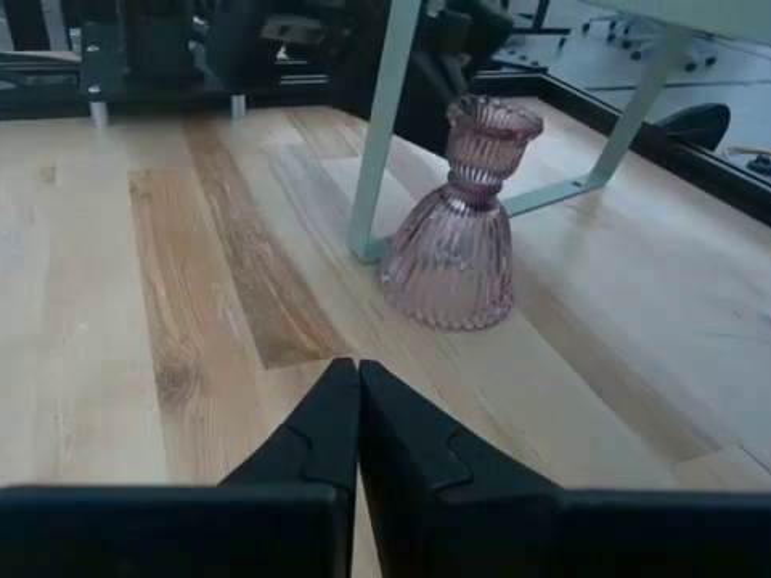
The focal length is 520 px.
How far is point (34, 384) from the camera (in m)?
0.198
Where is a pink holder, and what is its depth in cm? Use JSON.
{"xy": [460, 217], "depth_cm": 24.1}
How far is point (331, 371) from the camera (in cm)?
9.7
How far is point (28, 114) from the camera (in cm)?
38.4
